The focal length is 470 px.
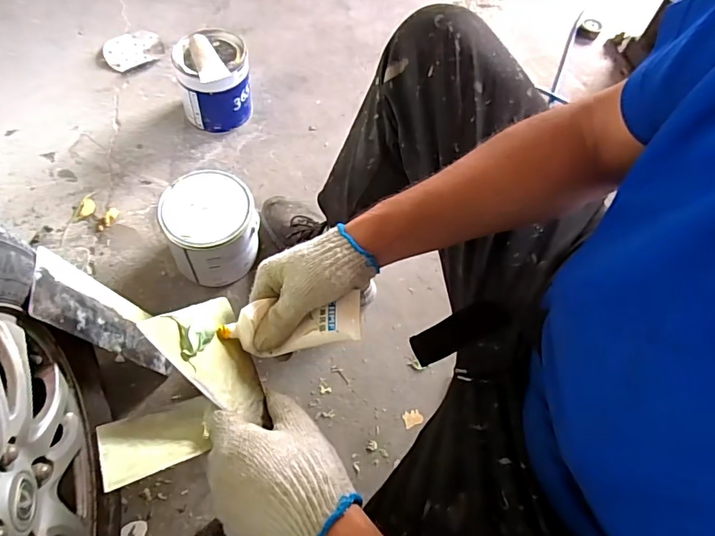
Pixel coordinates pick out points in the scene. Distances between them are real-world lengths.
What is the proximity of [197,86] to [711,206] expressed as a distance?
865mm

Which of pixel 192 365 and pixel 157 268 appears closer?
pixel 192 365

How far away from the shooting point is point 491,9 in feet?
4.34

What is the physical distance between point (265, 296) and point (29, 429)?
0.31 metres

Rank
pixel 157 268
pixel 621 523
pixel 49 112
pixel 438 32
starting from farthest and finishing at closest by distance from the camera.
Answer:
pixel 49 112, pixel 157 268, pixel 438 32, pixel 621 523

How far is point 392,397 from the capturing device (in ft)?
2.63

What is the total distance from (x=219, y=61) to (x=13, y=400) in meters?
0.68

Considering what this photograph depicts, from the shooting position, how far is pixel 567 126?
0.39 meters

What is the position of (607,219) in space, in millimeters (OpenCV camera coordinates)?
(178, -35, 352)

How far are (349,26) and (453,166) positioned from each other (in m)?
0.97

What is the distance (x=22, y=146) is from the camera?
3.112 feet

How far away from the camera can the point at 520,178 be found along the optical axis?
397 mm

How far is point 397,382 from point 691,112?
24.49 inches

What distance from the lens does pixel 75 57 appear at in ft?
3.59

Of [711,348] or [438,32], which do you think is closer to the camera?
[711,348]

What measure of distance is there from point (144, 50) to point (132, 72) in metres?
0.07

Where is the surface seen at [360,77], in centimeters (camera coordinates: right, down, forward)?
(0.5, -46.3, 113.1)

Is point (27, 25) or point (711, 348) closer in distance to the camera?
point (711, 348)

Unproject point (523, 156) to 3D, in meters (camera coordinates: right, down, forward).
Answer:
(0.135, -0.092, 0.396)

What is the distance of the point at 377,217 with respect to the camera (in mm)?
405

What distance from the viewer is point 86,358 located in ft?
2.07

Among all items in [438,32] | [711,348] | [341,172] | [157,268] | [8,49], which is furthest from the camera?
[8,49]

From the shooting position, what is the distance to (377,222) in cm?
40.5
